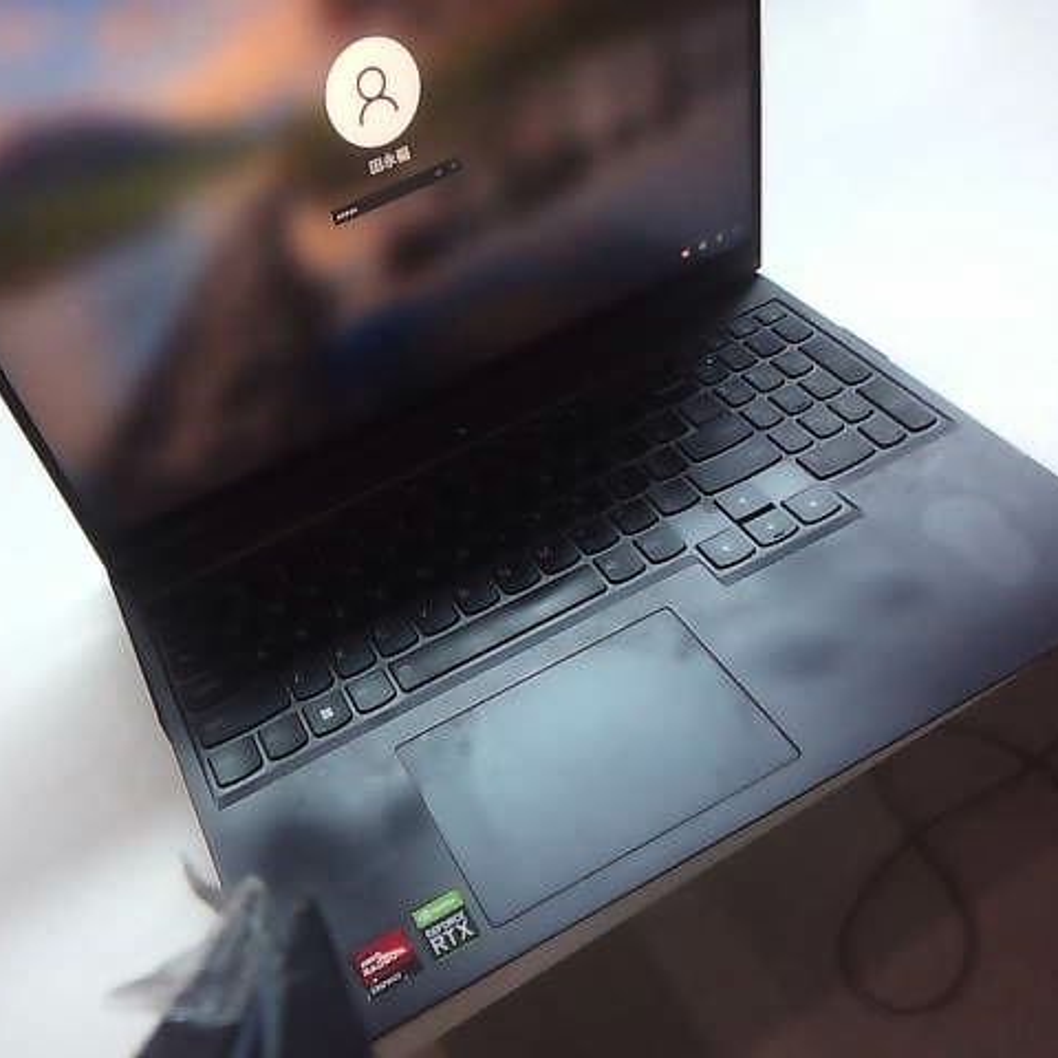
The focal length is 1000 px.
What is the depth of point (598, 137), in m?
0.43
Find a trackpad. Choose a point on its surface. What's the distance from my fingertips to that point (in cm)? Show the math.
Where the fingertips would meet: at (285, 932), depth: about 9.5 cm
Trackpad: at (576, 765), depth: about 35.1 cm
Forward = object depth - fingertip depth = 35.1 - 9.5 = 25.6 cm
Right of the fingertips: about 7.7 cm
Down from the fingertips: about 4.4 cm
Straight-line distance = sqrt(forward^2 + right^2 + down^2) = sqrt(25.6^2 + 7.7^2 + 4.4^2) = 27.1 cm
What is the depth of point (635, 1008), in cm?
99.7
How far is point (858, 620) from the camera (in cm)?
36.8
